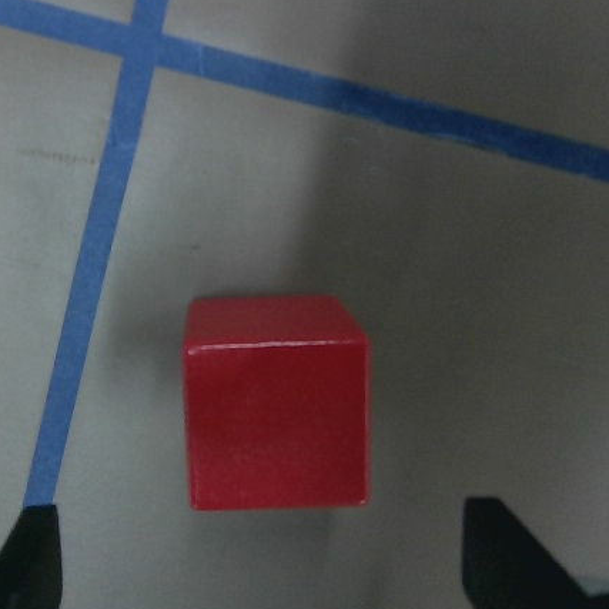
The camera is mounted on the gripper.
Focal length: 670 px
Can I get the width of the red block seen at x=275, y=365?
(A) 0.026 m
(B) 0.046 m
B
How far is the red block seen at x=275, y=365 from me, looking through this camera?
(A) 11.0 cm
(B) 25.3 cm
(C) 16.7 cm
C
